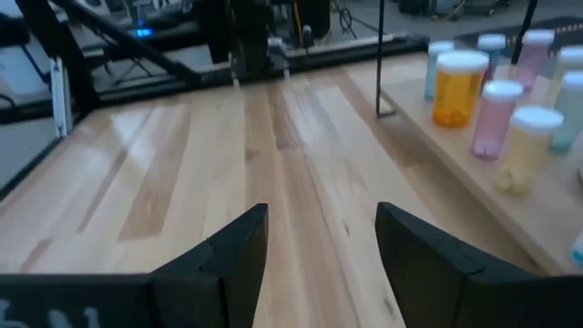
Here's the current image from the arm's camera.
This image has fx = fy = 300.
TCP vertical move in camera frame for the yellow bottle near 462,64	Up
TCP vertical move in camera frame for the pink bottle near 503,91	Up
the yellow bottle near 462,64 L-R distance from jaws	Right 14 cm
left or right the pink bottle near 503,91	Right
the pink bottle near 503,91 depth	22 cm
